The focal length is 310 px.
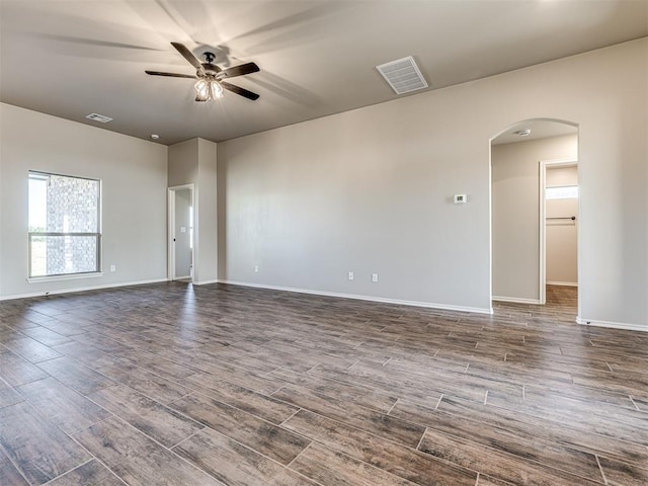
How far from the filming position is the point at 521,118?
3.76m

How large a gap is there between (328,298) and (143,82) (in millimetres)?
4029

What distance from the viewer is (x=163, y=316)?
13.0 ft

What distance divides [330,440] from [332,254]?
3.81 metres

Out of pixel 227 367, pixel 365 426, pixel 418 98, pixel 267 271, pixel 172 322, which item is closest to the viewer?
pixel 365 426

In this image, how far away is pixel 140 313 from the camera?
4098mm

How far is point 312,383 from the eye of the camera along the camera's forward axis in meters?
2.16

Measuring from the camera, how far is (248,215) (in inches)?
250

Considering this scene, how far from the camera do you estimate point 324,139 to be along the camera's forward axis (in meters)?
5.32

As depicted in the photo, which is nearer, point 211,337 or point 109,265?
point 211,337

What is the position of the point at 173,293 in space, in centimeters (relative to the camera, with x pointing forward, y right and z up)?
(556, -271, -90)

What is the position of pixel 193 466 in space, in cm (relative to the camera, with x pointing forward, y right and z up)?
(137, -58, -99)

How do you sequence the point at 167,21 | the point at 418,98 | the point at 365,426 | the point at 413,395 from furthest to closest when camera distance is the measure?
the point at 418,98
the point at 167,21
the point at 413,395
the point at 365,426

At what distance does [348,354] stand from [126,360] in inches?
72.6

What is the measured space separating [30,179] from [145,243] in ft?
6.91

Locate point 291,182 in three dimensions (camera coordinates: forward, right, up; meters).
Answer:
(5.73, -0.61, 1.12)

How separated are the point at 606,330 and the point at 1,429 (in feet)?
16.3

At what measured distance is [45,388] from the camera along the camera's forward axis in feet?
6.78

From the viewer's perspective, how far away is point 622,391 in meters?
2.03

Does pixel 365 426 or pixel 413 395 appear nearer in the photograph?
pixel 365 426

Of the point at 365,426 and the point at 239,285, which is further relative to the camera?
the point at 239,285

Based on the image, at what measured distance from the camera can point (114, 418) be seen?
172 centimetres

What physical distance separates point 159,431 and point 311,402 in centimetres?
83
